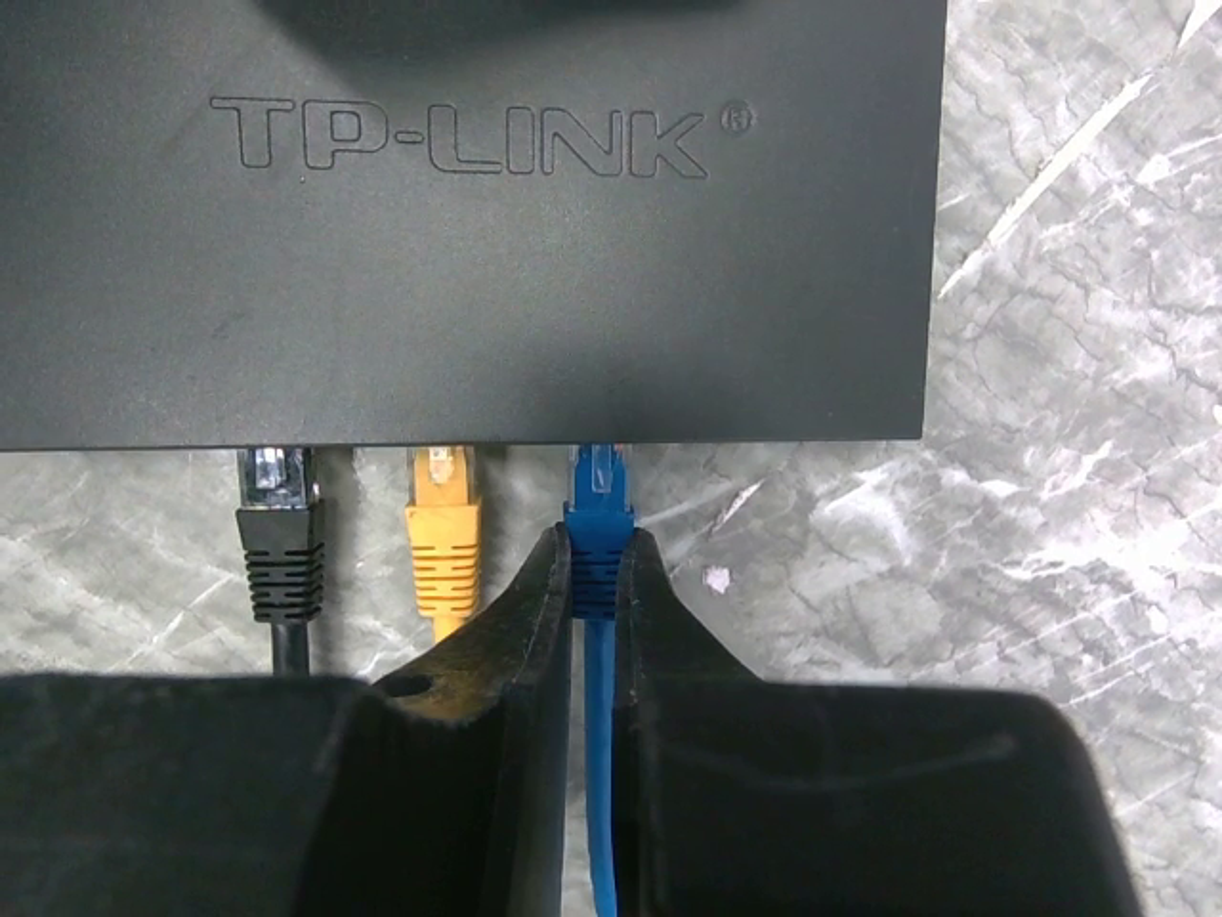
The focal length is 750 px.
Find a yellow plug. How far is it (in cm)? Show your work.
Position in the image: (443, 511)
Edges: (411, 547), (479, 539)
Size in the image = √((479 − 411)² + (547 − 539)²) = 68 px
Actual size ≈ 1.2 cm
Distance = focal length × actual size ÷ size in the image = 750 × 1.2 ÷ 68 = 13.2 cm
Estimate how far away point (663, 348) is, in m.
0.13
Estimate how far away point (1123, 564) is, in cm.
17.2
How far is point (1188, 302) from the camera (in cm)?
16.4
